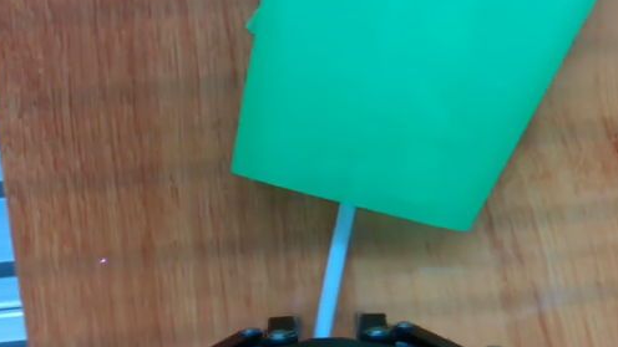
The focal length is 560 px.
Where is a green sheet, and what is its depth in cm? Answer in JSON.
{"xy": [415, 40], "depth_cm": 24.8}
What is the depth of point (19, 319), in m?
0.280
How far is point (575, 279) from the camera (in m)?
0.279
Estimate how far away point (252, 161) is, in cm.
24.9
